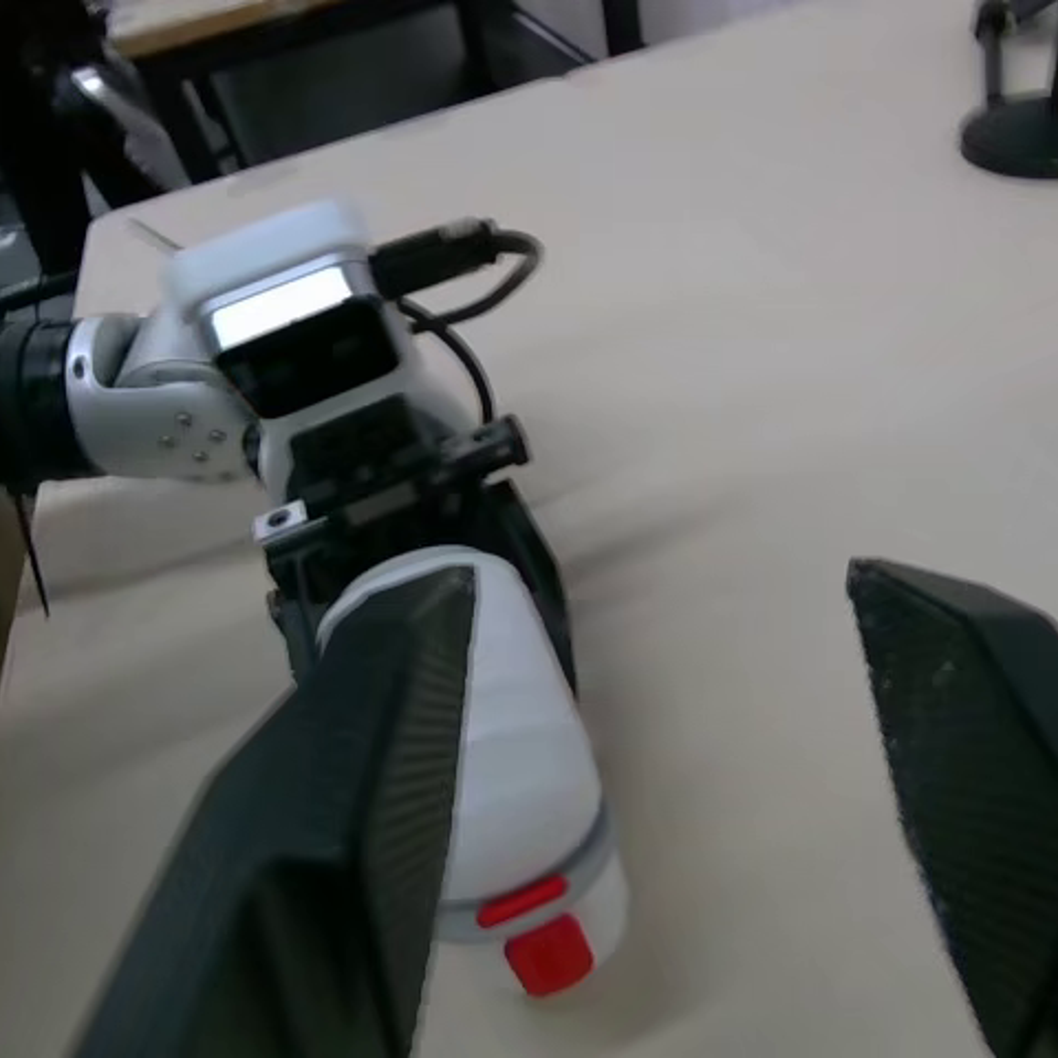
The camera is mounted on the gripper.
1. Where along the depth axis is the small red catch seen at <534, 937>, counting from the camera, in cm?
16.6 centimeters.
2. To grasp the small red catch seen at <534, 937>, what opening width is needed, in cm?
1.6 centimeters.
